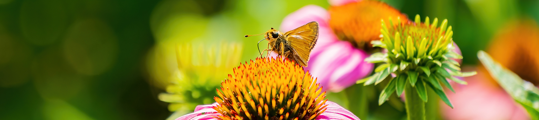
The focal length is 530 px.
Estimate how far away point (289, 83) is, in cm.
15.9
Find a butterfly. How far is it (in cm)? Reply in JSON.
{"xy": [293, 42], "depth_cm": 18.3}
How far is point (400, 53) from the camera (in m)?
0.17
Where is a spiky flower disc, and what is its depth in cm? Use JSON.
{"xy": [415, 58], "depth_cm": 16.5}
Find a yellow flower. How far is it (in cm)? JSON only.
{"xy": [199, 73], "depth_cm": 24.3}
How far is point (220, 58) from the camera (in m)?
0.24
